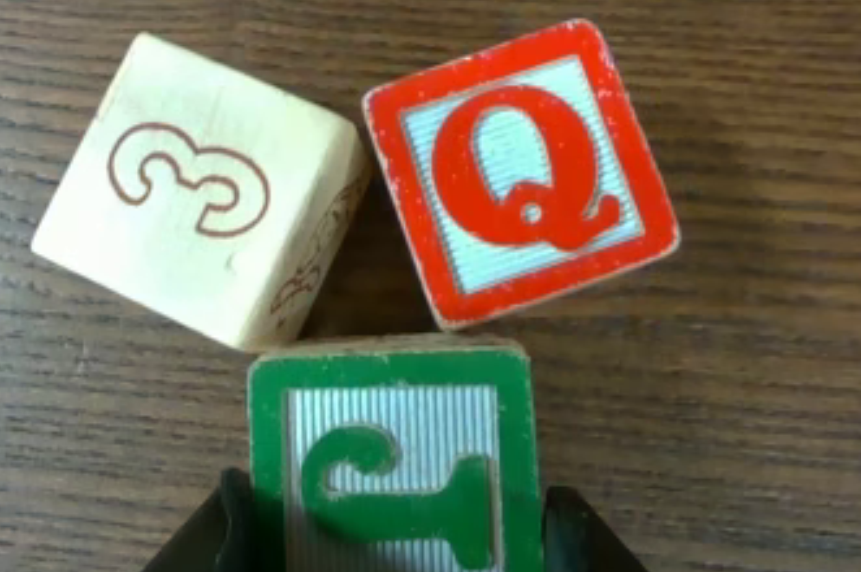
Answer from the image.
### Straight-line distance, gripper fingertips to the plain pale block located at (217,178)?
I'd put it at 4.6cm.

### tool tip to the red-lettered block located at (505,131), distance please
I estimate 4.7cm.

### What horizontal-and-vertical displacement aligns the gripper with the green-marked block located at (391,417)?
Move 0.1cm to the left and 1.5cm up to align with the green-marked block located at (391,417).

